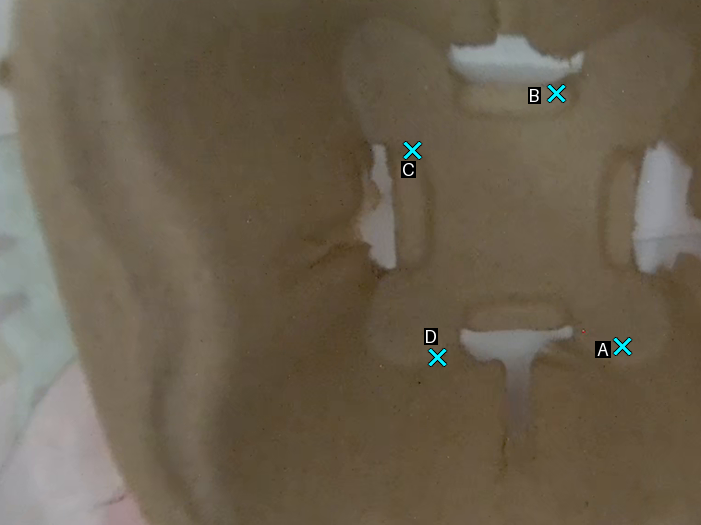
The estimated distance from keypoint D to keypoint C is 0.035 m.
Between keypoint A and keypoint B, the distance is 0.043 m.
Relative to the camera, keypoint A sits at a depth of 0.104 m.
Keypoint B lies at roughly 0.096 m from the camera.
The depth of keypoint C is 0.105 m.
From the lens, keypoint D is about 0.112 m away.
